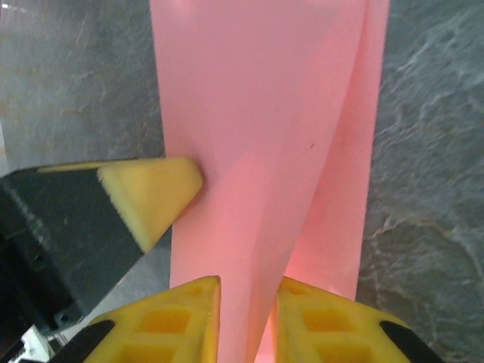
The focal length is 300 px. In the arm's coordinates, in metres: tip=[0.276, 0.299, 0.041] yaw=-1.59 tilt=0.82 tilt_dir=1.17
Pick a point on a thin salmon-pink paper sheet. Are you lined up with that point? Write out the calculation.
Thin salmon-pink paper sheet: at (269, 82)
Where the gripper would land if it went straight down: (289, 266)
Error right in the image ≈ -0.010 m
Error up in the image ≈ 0.066 m
Image right, in the arm's axes = (cos(yaw), sin(yaw)) = (cos(-1.59), sin(-1.59)) = (-0.019, -1.000)
Image up, in the arm's axes = (-sin(yaw), cos(yaw)) = (1.000, -0.019)
Move = error right · image right + error up · image up = -0.010 · (-0.019, -1.000) + 0.066 · (1.000, -0.019) = (0.066, 0.009) m
Target = tip + move = (0.276, 0.299) + (0.066, 0.009) = (0.342, 0.308) m
Length of the move = √(0.066² + 0.009²) = 0.067 m
Lined up (within 0.02 m)? 0.067 ≥ 0.02, so no
